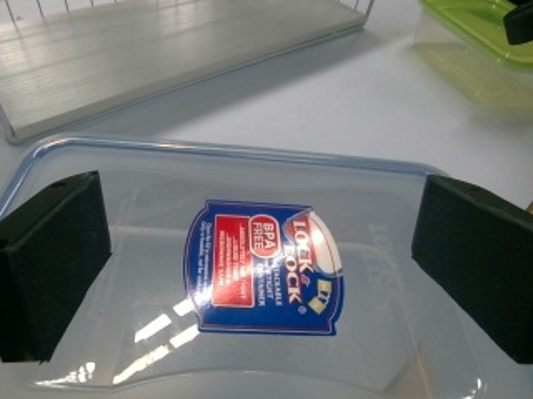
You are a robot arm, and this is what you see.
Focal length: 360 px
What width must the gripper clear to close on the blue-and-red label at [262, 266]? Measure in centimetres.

5.3 cm

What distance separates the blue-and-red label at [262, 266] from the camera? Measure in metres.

0.121 m.

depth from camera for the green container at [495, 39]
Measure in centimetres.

Somewhere near 31.2 cm.

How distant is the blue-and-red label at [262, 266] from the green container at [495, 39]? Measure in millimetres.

332 mm or so.

